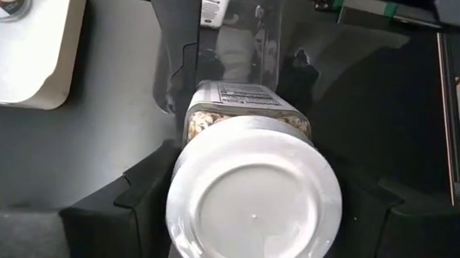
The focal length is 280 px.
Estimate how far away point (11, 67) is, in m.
0.359
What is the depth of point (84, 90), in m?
0.372
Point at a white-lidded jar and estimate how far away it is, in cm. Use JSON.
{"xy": [254, 203], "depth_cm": 7.1}
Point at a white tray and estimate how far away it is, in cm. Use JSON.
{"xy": [3, 62], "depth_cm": 35.9}
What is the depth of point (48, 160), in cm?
35.0
